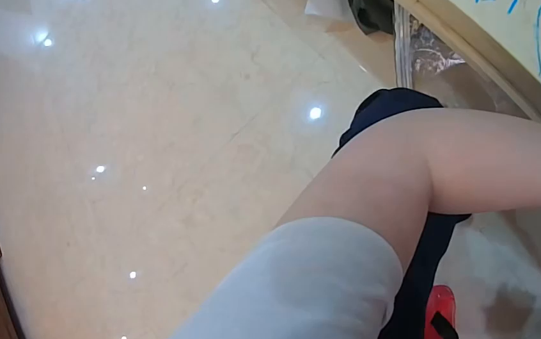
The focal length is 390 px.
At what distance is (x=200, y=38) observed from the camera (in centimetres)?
106.2

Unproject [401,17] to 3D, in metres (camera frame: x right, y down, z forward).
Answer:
(0.278, -0.303, 0.737)

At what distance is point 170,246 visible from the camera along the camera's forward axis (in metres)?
1.00

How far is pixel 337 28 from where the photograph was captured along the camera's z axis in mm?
902

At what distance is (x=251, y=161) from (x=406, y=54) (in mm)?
439

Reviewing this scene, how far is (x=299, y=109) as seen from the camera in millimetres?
915

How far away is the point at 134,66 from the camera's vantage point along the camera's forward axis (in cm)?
116.5

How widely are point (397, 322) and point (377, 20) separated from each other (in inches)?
25.88

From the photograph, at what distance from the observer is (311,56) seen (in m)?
0.92

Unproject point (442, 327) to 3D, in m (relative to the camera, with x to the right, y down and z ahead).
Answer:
(0.290, 0.271, 0.579)

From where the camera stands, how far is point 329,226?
21.7cm

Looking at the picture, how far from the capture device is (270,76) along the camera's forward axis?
95.5cm

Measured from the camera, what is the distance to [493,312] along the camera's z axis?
0.68 meters

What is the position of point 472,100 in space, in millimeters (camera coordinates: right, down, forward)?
(436, -132, 754)
